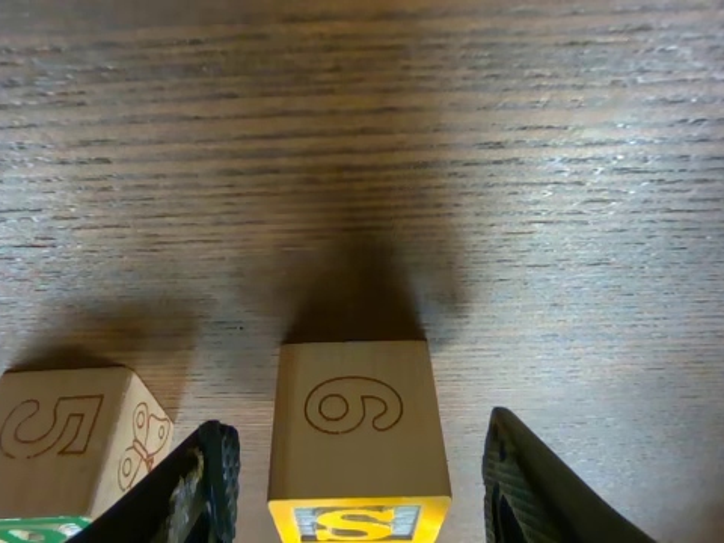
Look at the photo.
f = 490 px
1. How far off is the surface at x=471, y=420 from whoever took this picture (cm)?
12 centimeters.
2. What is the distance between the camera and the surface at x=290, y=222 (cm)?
7 centimeters.
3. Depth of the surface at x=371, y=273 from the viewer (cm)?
8 centimeters.
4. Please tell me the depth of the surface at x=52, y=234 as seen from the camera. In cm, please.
7 centimeters.
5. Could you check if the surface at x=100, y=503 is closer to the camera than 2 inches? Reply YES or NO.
NO.
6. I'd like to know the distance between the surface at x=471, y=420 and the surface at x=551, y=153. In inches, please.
3 inches.
